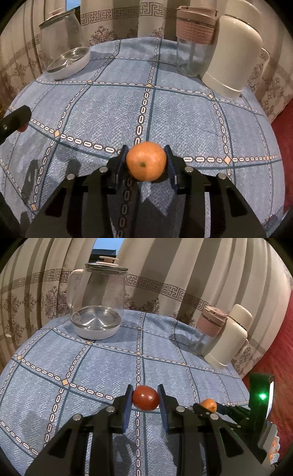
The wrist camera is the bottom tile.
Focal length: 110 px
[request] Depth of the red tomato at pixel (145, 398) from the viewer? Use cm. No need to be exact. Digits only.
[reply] 11
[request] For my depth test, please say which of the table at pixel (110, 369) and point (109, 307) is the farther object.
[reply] point (109, 307)
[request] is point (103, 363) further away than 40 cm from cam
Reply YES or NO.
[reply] NO.
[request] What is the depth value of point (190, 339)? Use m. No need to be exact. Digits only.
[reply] 0.40
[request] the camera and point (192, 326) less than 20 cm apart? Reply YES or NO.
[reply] NO.
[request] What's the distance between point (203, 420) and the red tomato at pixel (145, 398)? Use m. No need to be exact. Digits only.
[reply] 0.06
